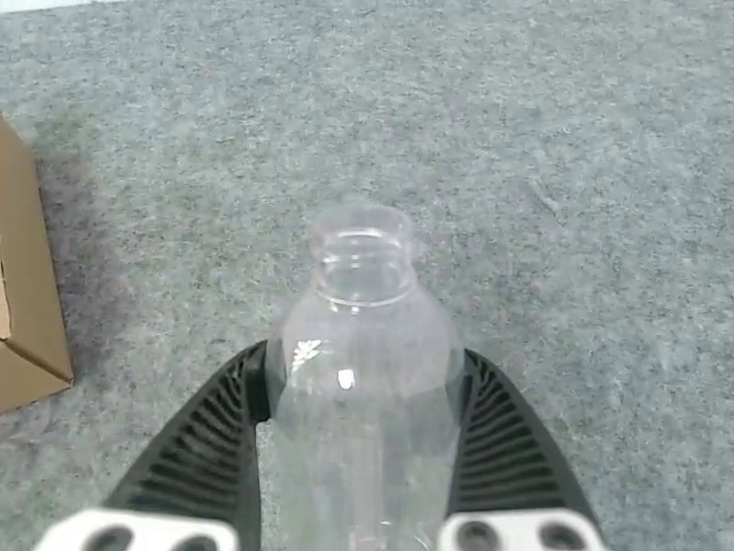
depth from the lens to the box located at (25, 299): 21.3 centimetres.
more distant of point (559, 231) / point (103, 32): Point (103, 32).
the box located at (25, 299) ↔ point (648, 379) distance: 26.2 centimetres.
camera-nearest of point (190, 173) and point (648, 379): Point (648, 379).
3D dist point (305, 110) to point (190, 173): 7.5 centimetres.
